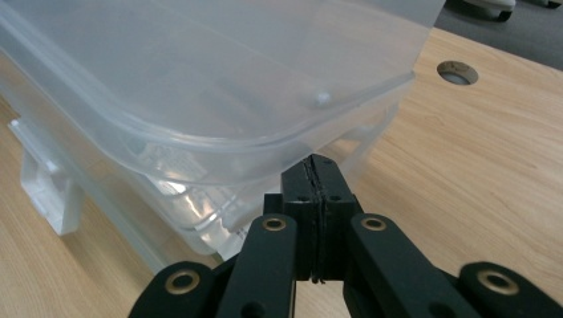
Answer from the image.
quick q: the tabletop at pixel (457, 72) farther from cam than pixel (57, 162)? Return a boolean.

True

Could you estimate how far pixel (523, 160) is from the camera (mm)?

285mm

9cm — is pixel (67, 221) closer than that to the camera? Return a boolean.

False

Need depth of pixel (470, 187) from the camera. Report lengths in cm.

26.8cm

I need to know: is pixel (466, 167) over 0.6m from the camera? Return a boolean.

False

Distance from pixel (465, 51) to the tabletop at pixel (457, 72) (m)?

0.052m

